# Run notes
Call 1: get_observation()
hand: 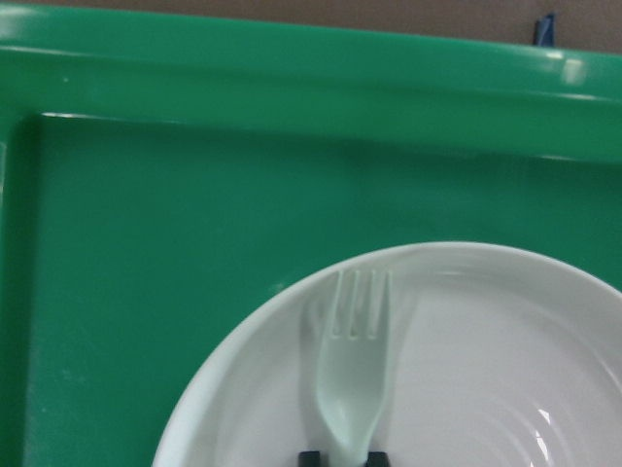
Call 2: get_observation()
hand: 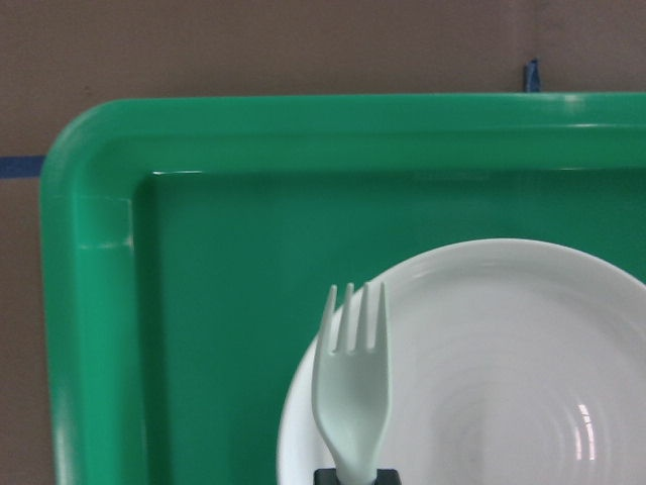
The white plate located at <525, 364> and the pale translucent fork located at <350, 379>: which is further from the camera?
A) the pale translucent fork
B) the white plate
B)
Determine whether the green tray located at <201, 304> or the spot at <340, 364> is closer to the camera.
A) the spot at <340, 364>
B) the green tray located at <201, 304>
A)
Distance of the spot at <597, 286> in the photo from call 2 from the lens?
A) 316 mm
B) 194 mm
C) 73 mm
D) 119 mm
B)
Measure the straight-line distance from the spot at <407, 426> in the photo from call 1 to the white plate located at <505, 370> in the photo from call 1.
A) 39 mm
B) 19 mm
A)
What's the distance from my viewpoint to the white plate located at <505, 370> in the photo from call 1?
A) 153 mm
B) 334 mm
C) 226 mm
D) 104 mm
A)
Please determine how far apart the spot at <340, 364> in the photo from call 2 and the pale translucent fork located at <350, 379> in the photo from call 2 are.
6 mm
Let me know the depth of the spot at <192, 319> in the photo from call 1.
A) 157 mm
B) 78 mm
A)
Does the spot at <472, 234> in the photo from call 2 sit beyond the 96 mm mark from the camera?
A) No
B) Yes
B)
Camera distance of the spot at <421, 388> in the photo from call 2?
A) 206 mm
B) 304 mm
A)
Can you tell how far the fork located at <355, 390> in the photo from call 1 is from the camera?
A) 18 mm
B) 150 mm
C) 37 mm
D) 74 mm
B)
